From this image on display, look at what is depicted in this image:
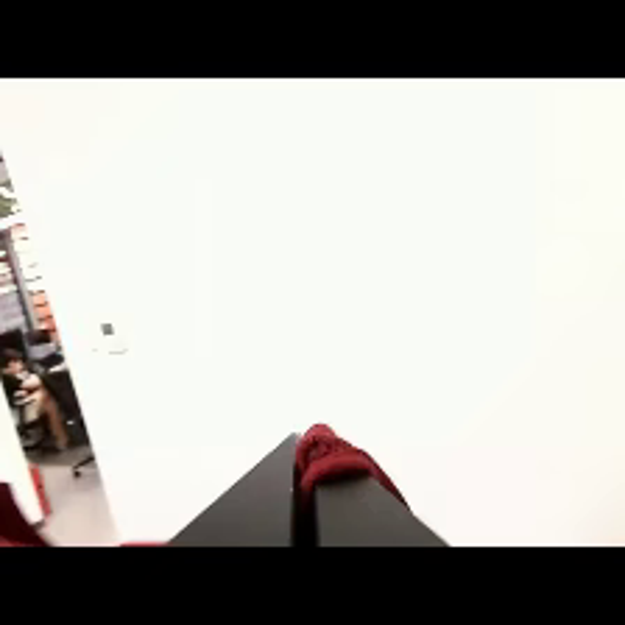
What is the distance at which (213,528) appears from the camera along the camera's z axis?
11.4 centimetres

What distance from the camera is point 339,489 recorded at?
0.131 m

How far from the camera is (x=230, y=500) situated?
125 mm

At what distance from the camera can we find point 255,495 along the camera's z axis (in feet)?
0.419

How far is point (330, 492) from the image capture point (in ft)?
0.426
